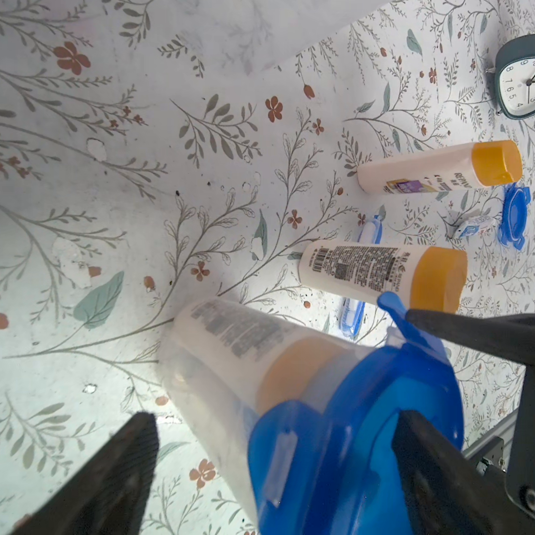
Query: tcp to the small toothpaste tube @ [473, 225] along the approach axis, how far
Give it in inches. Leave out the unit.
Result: 12.4
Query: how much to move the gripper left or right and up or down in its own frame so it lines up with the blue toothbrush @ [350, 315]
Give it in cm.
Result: 6.0 right / 9.3 down
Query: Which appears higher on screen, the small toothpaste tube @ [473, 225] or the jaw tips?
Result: the small toothpaste tube @ [473, 225]
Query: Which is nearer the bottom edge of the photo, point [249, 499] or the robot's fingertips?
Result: point [249, 499]
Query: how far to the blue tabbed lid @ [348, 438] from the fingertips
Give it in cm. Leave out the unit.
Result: 2.0
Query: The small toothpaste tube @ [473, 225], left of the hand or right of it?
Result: right
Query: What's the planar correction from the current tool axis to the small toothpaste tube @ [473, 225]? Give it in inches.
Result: 9.6 right / 2.8 down
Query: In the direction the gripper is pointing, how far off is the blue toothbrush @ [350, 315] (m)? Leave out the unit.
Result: 0.168
